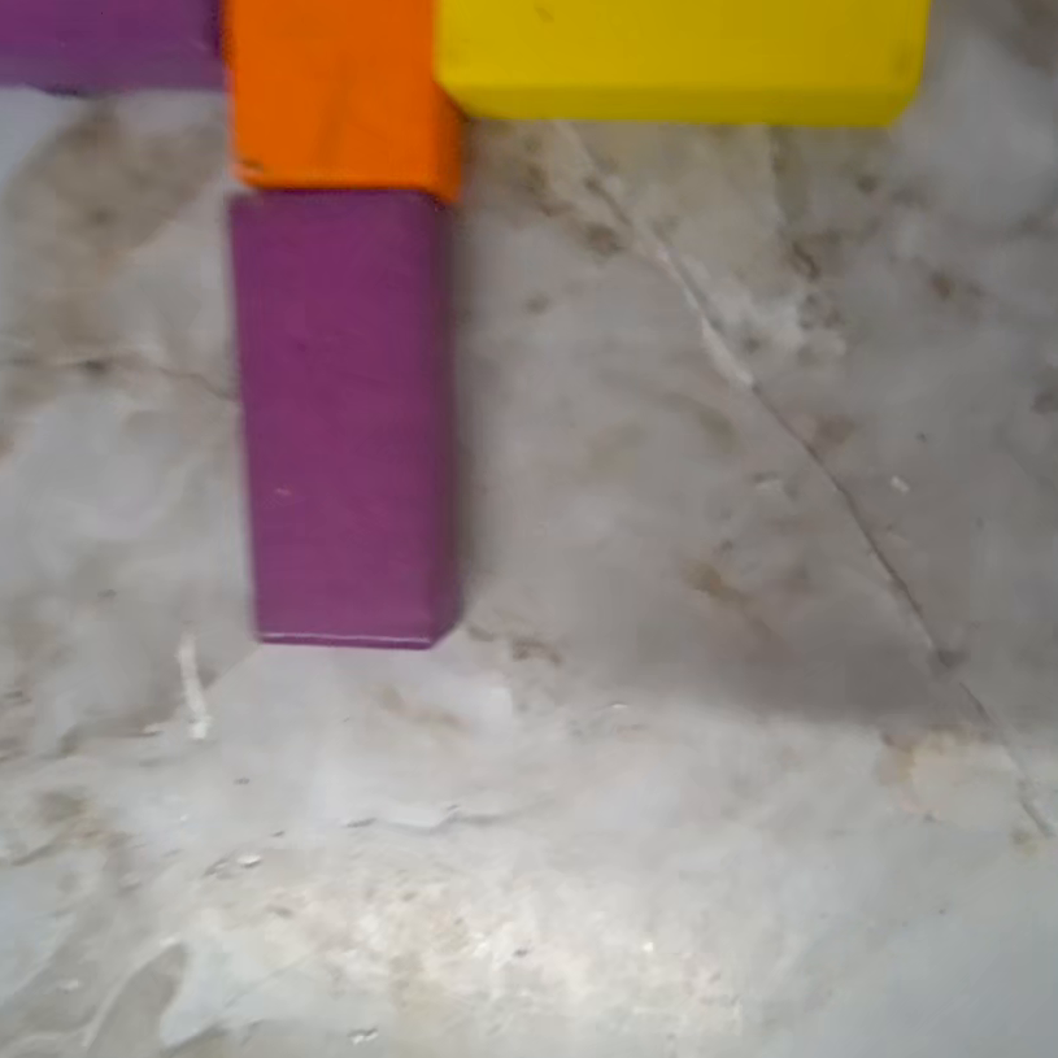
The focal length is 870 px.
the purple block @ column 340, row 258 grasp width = 3.0 centimeters
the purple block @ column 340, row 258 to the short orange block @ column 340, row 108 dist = 1.7 centimeters
